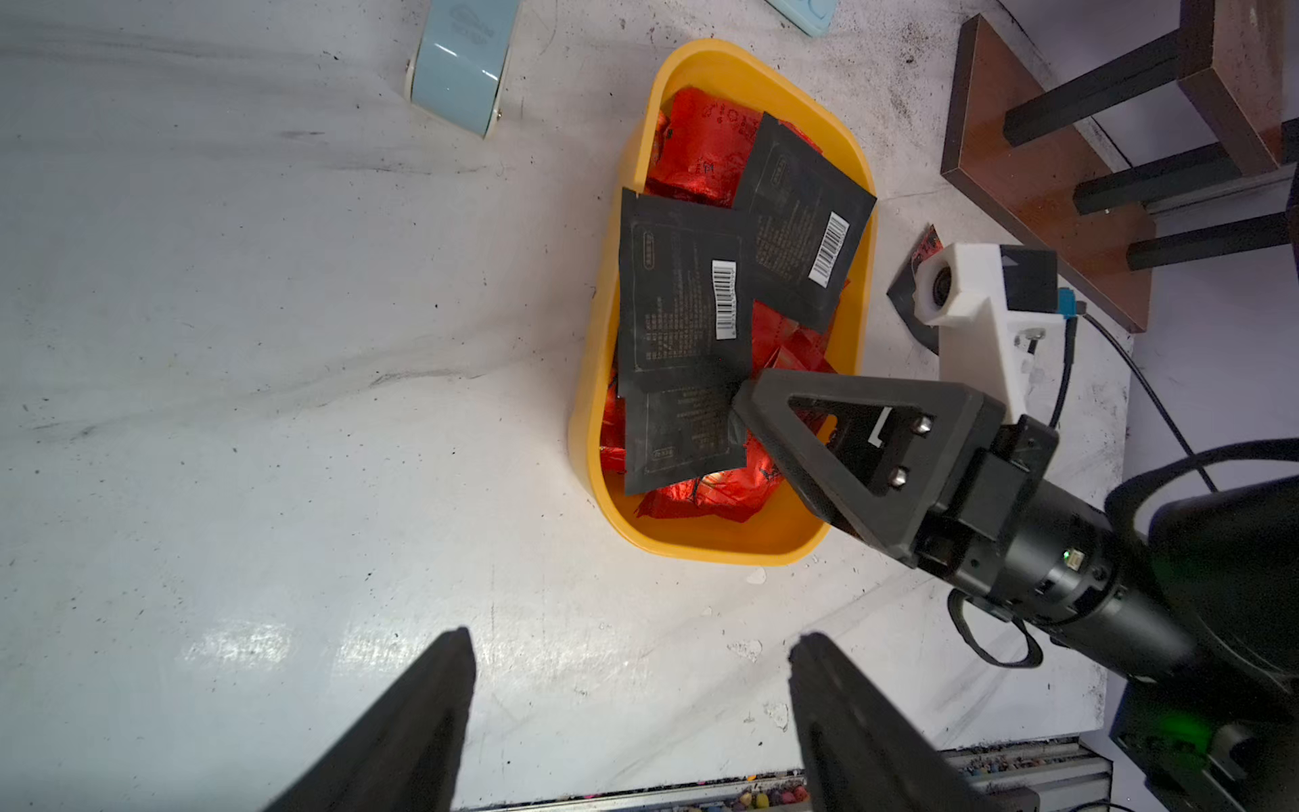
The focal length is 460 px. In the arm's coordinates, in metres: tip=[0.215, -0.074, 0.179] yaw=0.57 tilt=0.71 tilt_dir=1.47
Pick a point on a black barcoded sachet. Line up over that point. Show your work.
Black barcoded sachet: at (809, 204)
Where the gripper would land: (493, 523)
Gap right in the picture ≈ 0.148 m
Gap up in the picture ≈ 0.158 m
Picture right, in the arm's axes = (cos(yaw), sin(yaw)) = (cos(0.57), sin(0.57)) = (0.842, 0.540)
Picture up, in the arm's axes = (-sin(yaw), cos(yaw)) = (-0.540, 0.842)
Move = gap right × picture right + gap up × picture up = 0.148 × (0.842, 0.540) + 0.158 × (-0.540, 0.842) = (0.039, 0.213) m
Target = tip + move = (0.215, -0.074) + (0.039, 0.213) = (0.254, 0.139) m
Length of the move = √(0.039² + 0.213²) = 0.217 m
Lined up before moving (within 0.02 m)? 0.217 ≥ 0.02, so no
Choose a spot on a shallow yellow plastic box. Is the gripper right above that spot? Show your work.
Shallow yellow plastic box: at (782, 545)
Where the gripper would land: (493, 523)
Gap right in the picture ≈ 0.143 m
Gap up in the picture ≈ -0.016 m
Picture right, in the arm's axes = (cos(yaw), sin(yaw)) = (cos(0.57), sin(0.57)) = (0.842, 0.540)
Picture up, in the arm's axes = (-sin(yaw), cos(yaw)) = (-0.540, 0.842)
Move = gap right × picture right + gap up × picture up = 0.143 × (0.842, 0.540) + (-0.016) × (-0.540, 0.842) = (0.129, 0.064) m
Target = tip + move = (0.215, -0.074) + (0.129, 0.064) = (0.344, -0.010) m
Length of the move = √(0.129² + 0.064²) = 0.144 m
Lined up (within 0.02 m)? 0.144 ≥ 0.02, so no
